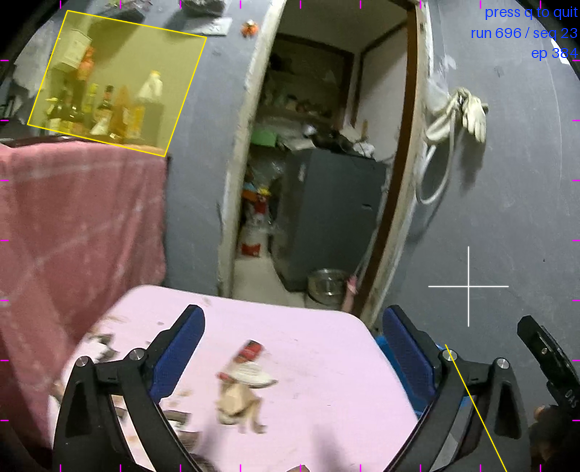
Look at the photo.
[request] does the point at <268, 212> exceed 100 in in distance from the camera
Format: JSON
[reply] {"estimate": false}
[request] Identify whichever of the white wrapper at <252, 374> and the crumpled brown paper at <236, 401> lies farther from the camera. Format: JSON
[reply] {"estimate": "white wrapper"}
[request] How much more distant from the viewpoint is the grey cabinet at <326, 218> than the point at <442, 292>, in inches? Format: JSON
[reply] {"estimate_in": 18.6}
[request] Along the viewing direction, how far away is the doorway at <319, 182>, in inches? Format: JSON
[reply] {"estimate_in": 44.4}
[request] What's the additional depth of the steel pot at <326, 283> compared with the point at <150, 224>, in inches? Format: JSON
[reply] {"estimate_in": 23.6}
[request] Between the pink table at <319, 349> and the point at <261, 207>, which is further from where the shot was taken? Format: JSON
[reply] {"estimate": "point at <261, 207>"}
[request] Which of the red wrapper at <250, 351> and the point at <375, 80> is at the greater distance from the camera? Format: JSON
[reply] {"estimate": "point at <375, 80>"}
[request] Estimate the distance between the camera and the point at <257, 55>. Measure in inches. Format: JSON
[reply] {"estimate_in": 21.6}
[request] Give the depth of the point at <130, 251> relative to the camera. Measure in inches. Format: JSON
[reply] {"estimate_in": 15.7}
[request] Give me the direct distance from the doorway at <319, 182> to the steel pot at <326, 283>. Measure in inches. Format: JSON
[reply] {"estimate_in": 20.7}
